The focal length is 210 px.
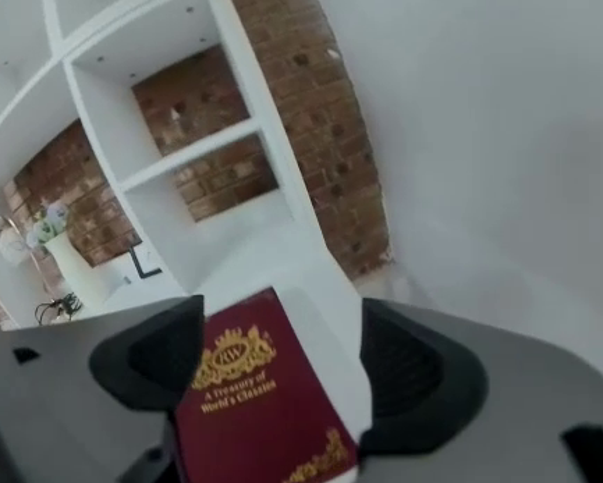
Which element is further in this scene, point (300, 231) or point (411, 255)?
point (411, 255)

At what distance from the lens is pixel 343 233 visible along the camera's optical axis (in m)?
0.776

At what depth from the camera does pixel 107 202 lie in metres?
0.520

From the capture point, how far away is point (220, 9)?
0.576 ft

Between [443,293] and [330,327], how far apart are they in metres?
0.538

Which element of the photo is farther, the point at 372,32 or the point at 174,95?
the point at 174,95

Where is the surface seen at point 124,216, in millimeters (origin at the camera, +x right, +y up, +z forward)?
(-580, 58, 556)

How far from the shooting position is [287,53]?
0.455 m

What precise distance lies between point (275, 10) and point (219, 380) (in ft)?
2.718

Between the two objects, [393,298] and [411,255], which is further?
[393,298]

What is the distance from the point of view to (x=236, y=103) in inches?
19.29

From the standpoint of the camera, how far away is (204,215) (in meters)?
0.619

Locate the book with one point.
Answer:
[249, 412]

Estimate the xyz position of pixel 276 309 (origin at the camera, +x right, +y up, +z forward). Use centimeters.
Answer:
(-3.0, -8.5, 26.0)

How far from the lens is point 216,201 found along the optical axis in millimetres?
608

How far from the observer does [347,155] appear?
64.5 centimetres

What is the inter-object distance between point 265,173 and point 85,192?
0.625m

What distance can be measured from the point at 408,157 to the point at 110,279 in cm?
98.3
